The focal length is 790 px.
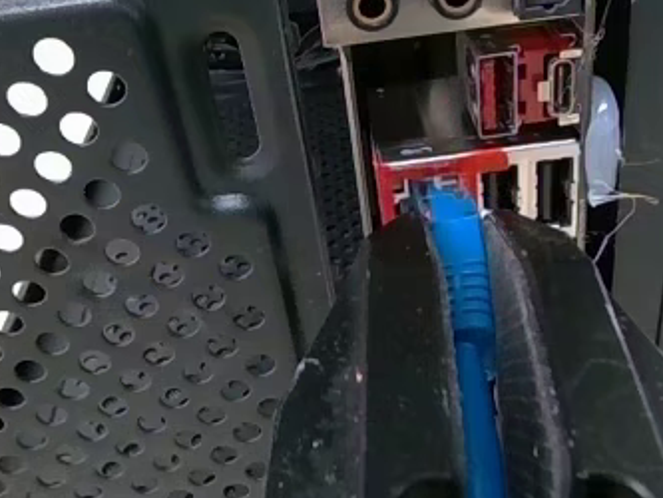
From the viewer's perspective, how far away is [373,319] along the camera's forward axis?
0.07 meters

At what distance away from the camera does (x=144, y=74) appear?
0.352ft

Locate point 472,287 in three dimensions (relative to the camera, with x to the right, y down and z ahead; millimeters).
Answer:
(17, 5, 94)

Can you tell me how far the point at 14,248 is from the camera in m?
0.12

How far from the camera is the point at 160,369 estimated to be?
13.8 centimetres

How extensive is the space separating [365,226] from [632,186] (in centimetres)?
4.4

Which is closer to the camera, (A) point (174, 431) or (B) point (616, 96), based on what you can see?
(B) point (616, 96)

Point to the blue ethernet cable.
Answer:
[474, 447]

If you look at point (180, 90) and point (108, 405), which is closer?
point (180, 90)

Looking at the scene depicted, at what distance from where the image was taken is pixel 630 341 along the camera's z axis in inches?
2.71

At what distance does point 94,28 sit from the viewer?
103mm

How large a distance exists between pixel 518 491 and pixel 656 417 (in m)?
0.01

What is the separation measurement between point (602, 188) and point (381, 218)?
36mm

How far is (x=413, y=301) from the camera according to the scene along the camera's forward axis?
0.240 feet

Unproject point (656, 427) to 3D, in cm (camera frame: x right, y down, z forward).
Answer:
(2.5, 1.4, 6.2)

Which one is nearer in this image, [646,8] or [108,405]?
[646,8]

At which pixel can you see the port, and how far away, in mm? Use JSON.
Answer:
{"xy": [425, 178], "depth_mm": 121}

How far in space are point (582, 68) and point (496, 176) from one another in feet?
0.07

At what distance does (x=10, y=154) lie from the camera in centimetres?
11.3
